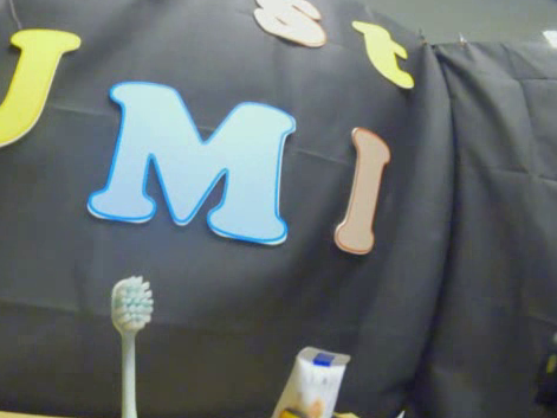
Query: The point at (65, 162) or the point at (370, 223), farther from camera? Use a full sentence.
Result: Depth comparison of the point at (65, 162) and the point at (370, 223): the farther is the point at (370, 223).
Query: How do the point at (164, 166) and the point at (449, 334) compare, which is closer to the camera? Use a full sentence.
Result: Between the point at (164, 166) and the point at (449, 334), the one more in the foreground is the point at (164, 166).
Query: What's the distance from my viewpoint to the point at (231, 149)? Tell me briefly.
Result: The scene depth at the point at (231, 149) is 79.3 centimetres.
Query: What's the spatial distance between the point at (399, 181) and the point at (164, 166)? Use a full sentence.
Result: The actual distance between the point at (399, 181) and the point at (164, 166) is close to 68.8 centimetres.
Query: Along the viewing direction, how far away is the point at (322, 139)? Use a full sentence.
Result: The range from the camera to the point at (322, 139) is 93.9 centimetres.
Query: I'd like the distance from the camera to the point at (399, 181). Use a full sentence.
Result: The photo places the point at (399, 181) at a depth of 108.8 centimetres.
